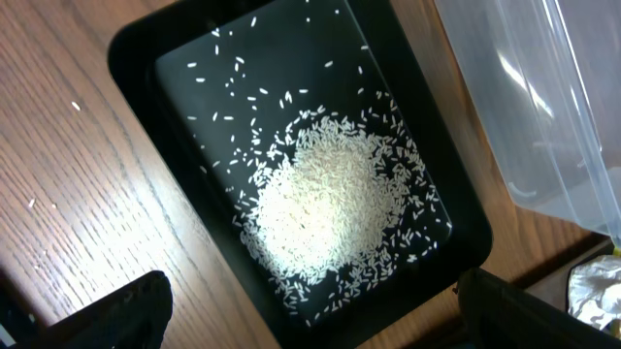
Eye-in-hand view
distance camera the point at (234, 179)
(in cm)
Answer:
about 24.4 centimeters
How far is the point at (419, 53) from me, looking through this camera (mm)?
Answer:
about 267 millimeters
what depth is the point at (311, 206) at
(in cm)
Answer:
about 25.8 centimeters
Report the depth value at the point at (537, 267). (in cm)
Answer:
about 31.2 centimeters
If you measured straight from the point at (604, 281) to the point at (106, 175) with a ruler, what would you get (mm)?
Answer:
about 434 millimeters
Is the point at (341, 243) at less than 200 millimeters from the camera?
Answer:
no
